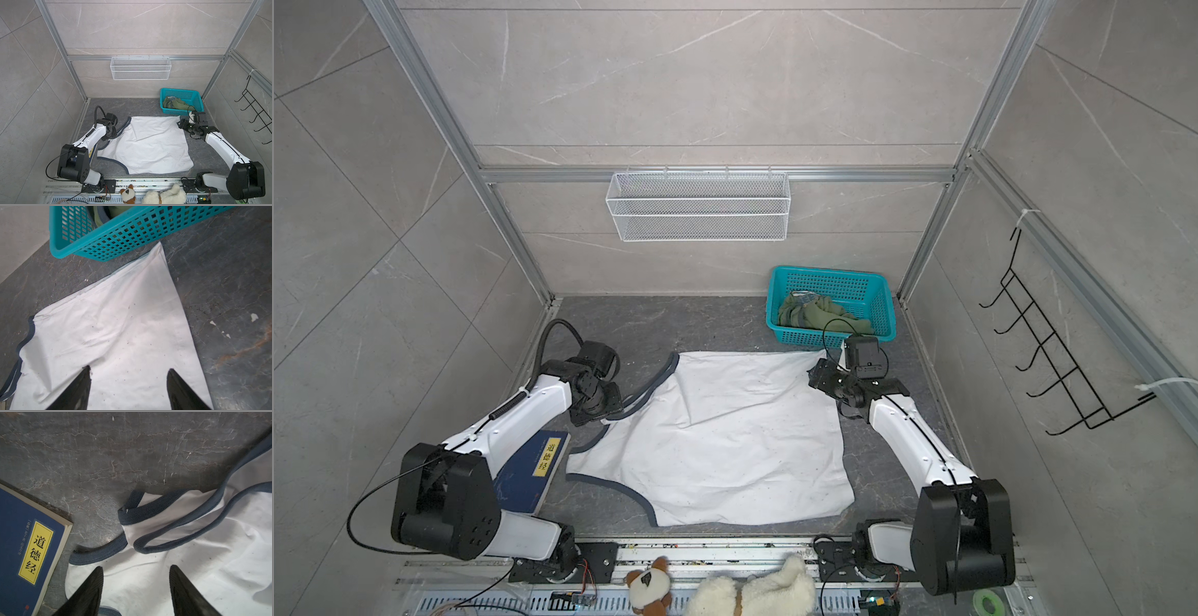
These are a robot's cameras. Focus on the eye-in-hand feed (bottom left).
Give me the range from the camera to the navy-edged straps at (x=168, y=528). 144 millimetres
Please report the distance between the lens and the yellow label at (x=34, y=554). 172 millimetres
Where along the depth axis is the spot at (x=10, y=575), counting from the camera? 184 millimetres
